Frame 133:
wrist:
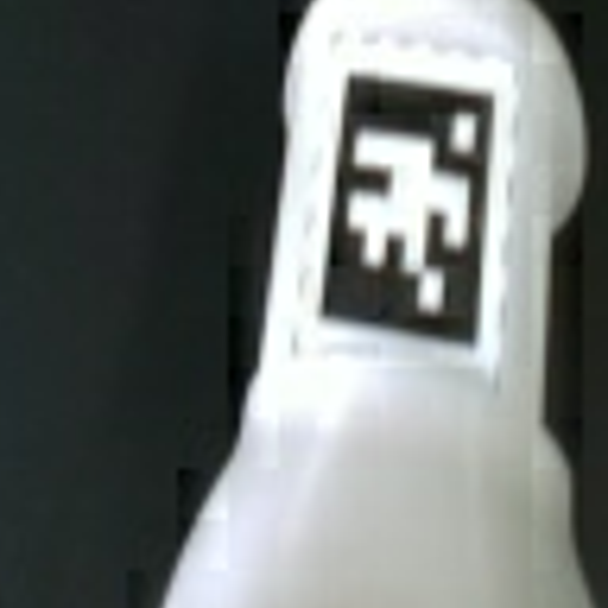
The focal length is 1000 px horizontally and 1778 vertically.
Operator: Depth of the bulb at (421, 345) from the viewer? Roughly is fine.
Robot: ~12 cm
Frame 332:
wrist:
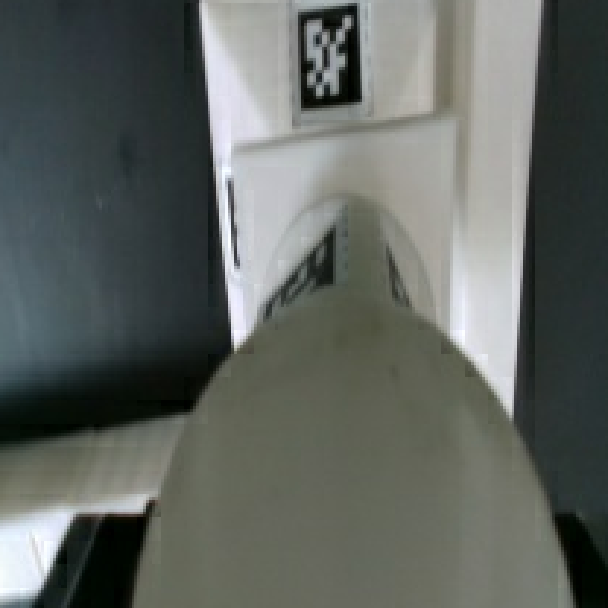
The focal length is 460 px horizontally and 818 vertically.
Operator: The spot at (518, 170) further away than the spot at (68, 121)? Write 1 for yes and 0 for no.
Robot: 0
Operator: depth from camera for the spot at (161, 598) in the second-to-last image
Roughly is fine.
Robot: ~16 cm
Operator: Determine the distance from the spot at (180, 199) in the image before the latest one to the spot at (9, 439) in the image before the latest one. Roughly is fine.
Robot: ~3 cm
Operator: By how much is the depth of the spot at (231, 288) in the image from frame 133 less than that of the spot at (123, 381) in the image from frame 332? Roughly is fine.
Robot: 4 cm
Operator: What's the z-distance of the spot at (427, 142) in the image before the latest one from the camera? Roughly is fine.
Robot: ~13 cm
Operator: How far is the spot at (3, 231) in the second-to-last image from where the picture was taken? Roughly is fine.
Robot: ~17 cm
